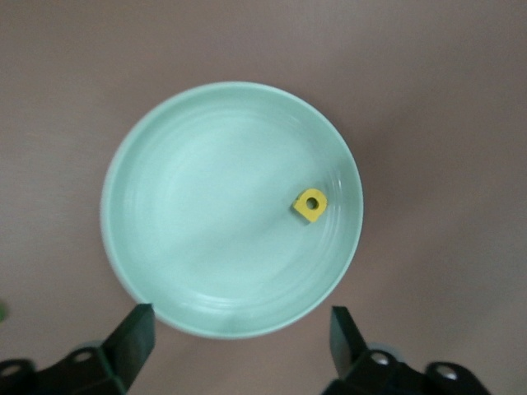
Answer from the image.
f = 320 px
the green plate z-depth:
25.4 centimetres
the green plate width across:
19.9 centimetres
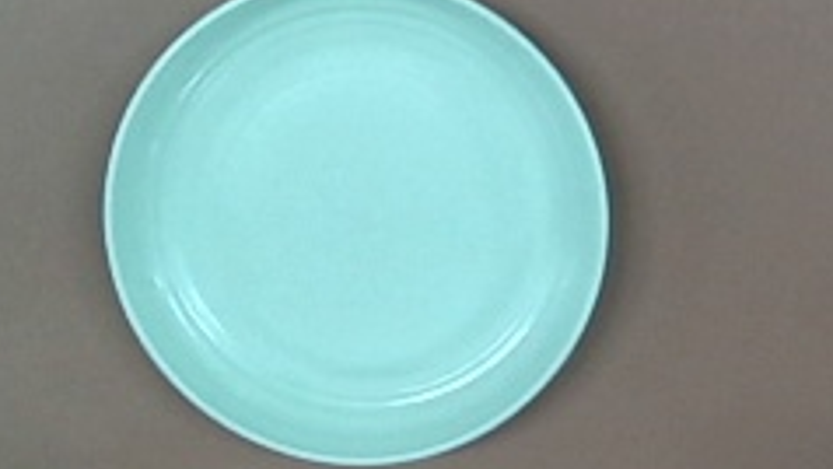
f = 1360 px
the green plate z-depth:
55.5 centimetres
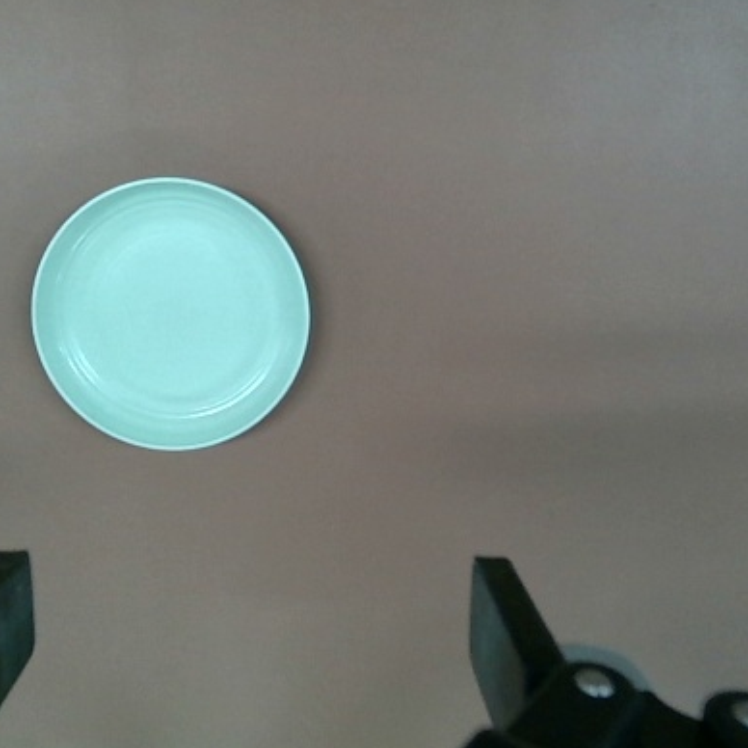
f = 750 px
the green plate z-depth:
55.4 centimetres
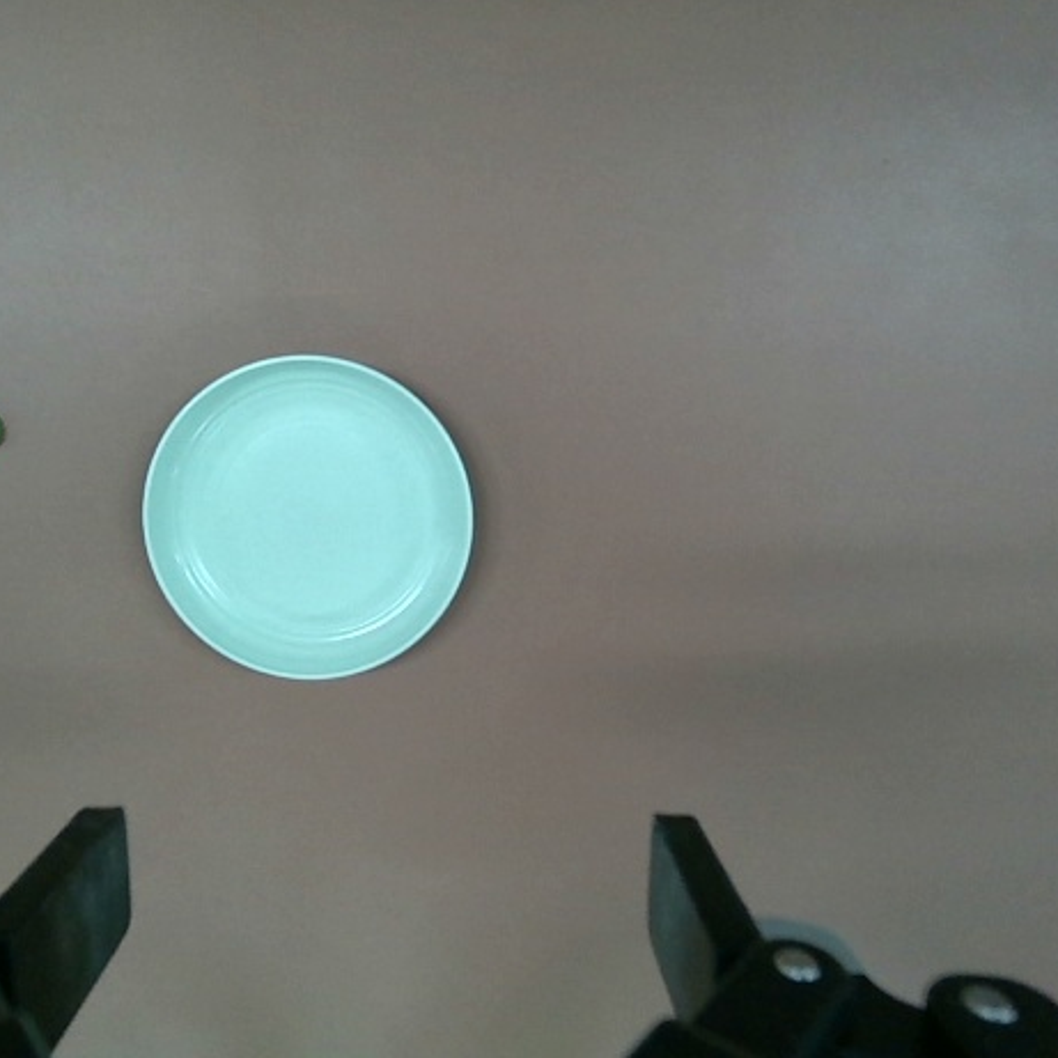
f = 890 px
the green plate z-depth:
55.6 centimetres
